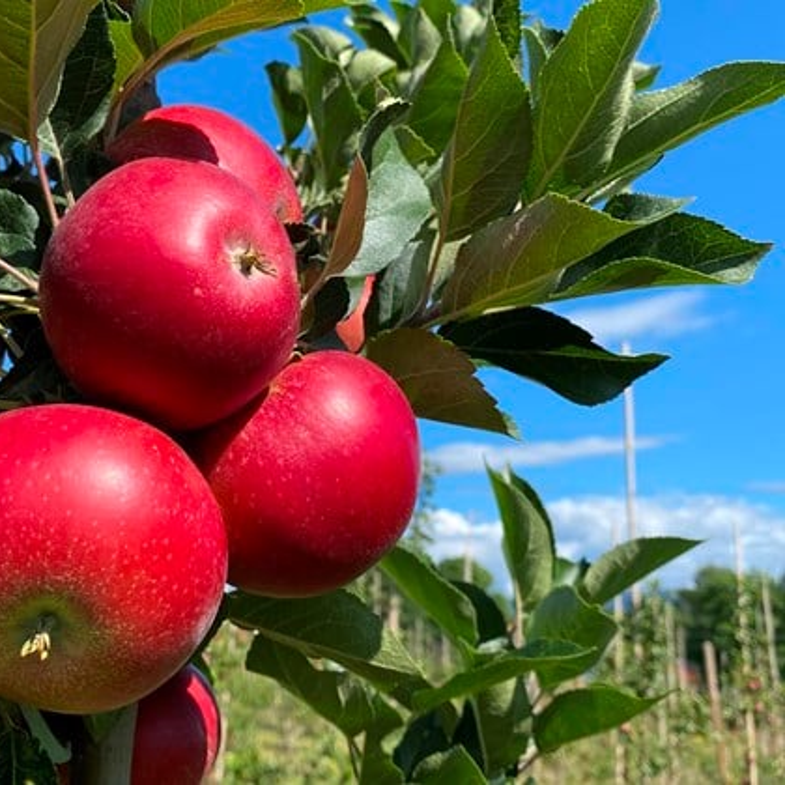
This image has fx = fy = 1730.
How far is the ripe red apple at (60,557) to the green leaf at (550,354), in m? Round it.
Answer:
0.19 m
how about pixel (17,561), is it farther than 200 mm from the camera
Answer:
Yes
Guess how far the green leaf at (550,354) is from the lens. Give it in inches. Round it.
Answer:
21 in
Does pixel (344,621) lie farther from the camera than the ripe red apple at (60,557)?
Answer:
Yes
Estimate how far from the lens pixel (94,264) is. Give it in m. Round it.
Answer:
0.42 m
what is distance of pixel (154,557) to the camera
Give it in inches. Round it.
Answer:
16 in
